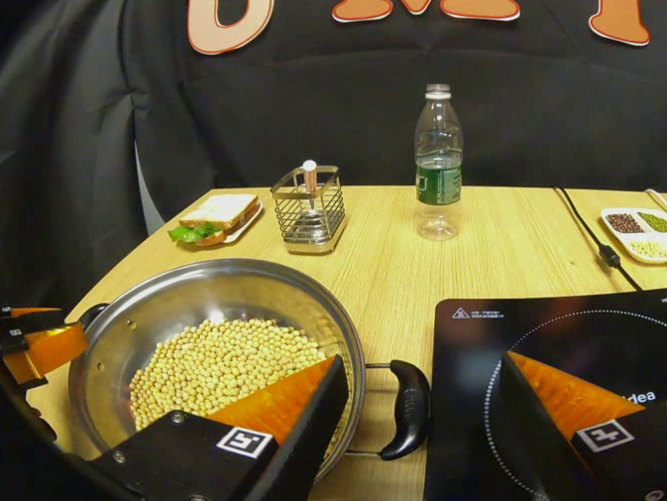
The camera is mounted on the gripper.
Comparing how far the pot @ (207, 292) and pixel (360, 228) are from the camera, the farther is pixel (360, 228).
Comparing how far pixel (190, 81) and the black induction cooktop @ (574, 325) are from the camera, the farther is pixel (190, 81).
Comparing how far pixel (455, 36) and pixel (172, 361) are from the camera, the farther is pixel (455, 36).
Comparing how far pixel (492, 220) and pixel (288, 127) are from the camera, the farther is pixel (288, 127).
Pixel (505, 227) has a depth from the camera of 46.0 cm.
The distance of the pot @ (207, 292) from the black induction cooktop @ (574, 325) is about 37.2 cm.
